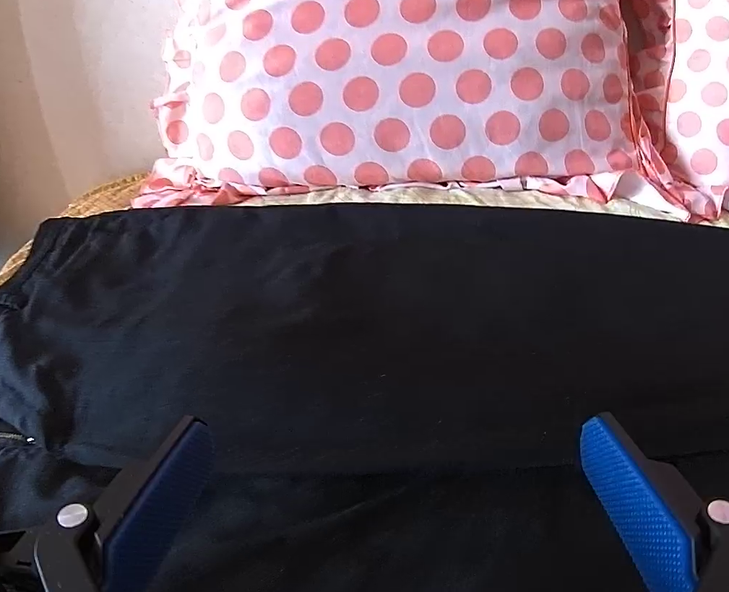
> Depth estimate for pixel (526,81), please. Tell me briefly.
From where the picture was taken, pixel (526,81) is about 30.8 centimetres away.
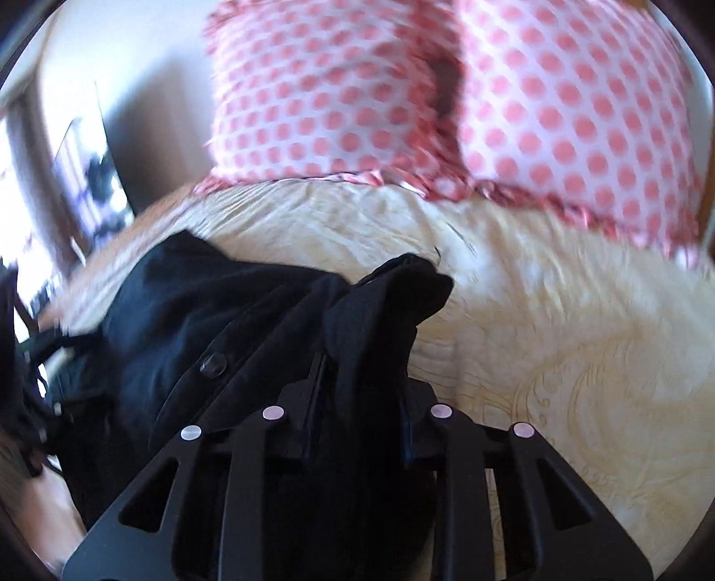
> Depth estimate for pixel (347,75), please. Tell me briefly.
From where the picture was taken, pixel (347,75) is about 29.4 centimetres away.
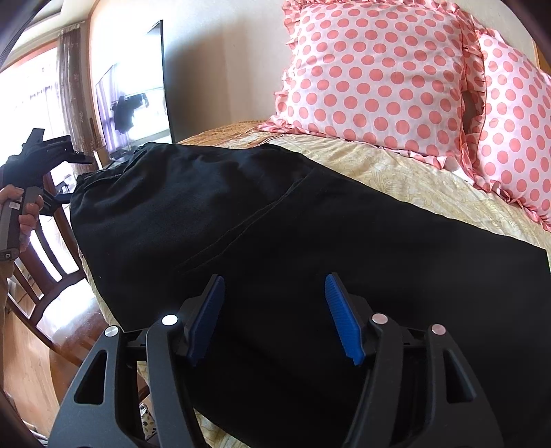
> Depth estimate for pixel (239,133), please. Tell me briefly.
From where the picture was taken, pixel (239,133) is about 48.8 centimetres away.
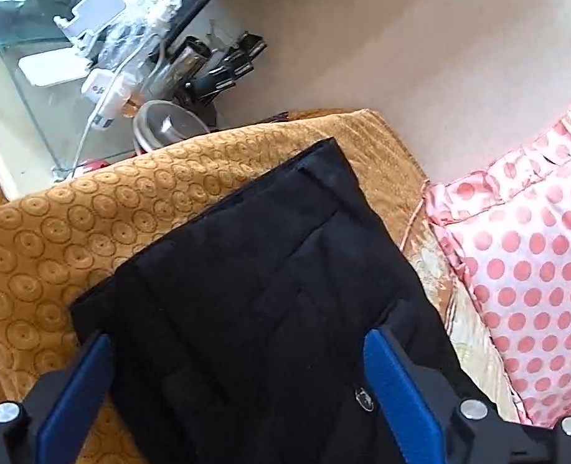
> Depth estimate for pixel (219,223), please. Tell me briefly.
From where the picture was taken, pixel (219,223) is about 15.1 centimetres away.
